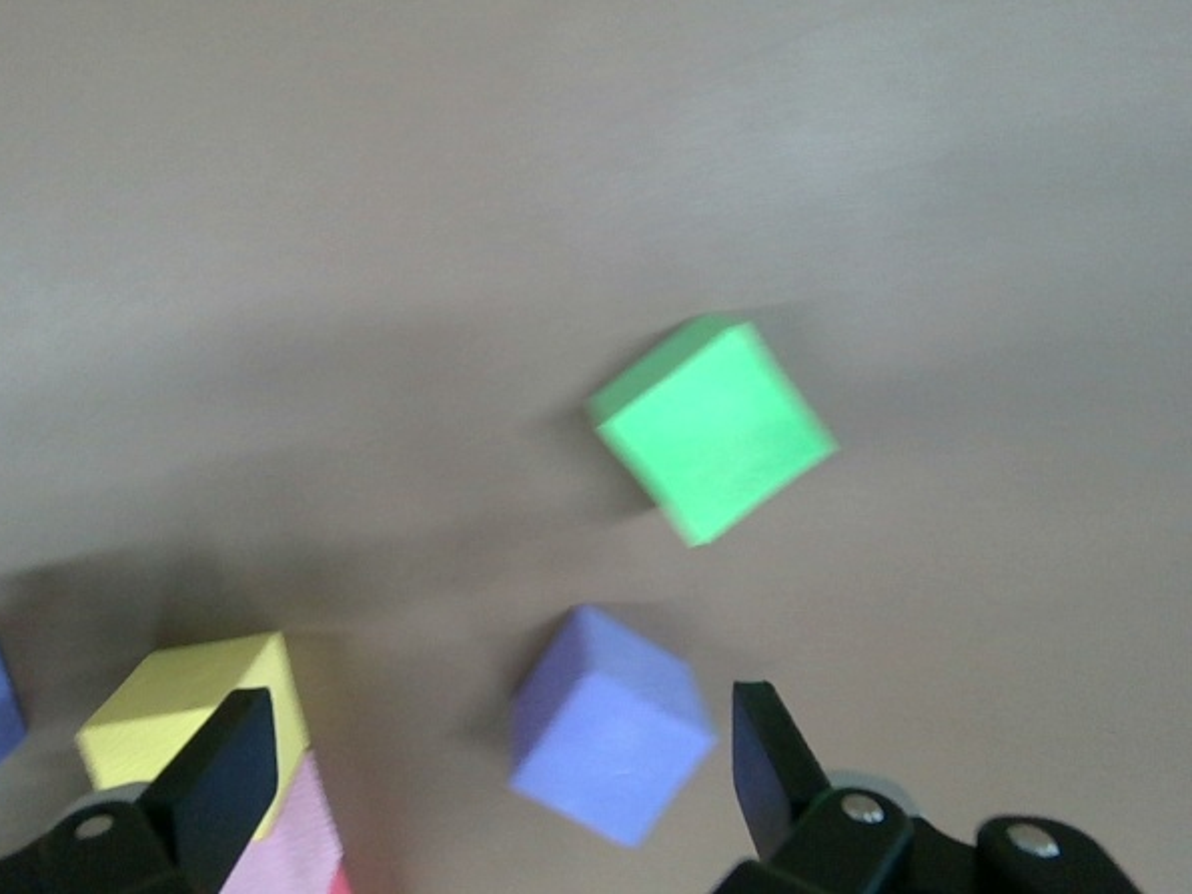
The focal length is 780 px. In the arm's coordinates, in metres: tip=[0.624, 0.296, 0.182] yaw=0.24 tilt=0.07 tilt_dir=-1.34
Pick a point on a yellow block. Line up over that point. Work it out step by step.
Yellow block: pixel (179, 684)
Where the gripper would land: (527, 476)
Error right in the image ≈ -0.146 m
Error up in the image ≈ -0.078 m
Image right, in the arm's axes = (cos(yaw), sin(yaw)) = (cos(0.24), sin(0.24)) = (0.971, 0.238)
Image up, in the arm's axes = (-sin(yaw), cos(yaw)) = (-0.238, 0.971)
Move = error right · image right + error up · image up = -0.146 · (0.971, 0.238) + (-0.078) · (-0.238, 0.971) = (-0.123, -0.110) m
Goal = tip + move = (0.624, 0.296) + (-0.123, -0.110) = (0.501, 0.186) m
Distance to move = √((-0.123)² + (-0.110)²) = 0.165 m
Lined up already (within 0.02 m)? 0.165 ≥ 0.02, so no
